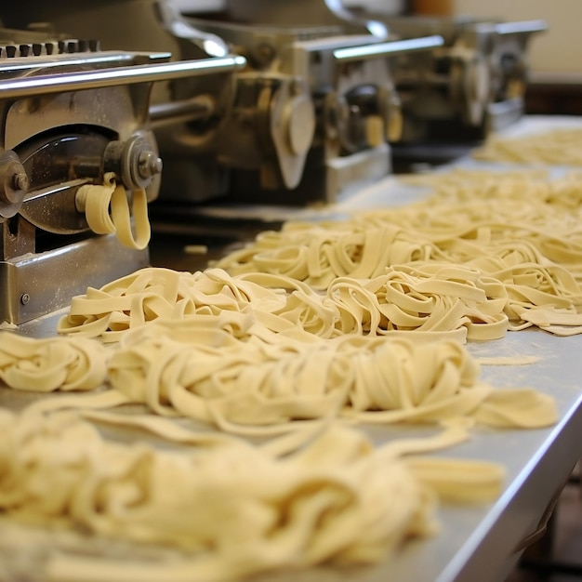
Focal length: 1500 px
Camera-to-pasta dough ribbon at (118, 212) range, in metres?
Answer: 1.42 meters
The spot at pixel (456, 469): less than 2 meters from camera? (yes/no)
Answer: yes
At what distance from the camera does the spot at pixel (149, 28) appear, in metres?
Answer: 1.69 meters
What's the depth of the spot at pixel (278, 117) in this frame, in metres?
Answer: 1.73 meters
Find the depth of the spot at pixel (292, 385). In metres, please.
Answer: 1.17 meters
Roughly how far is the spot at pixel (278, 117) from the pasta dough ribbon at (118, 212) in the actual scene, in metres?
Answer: 0.36 meters
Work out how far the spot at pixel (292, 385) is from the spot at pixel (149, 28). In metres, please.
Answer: 0.66 meters
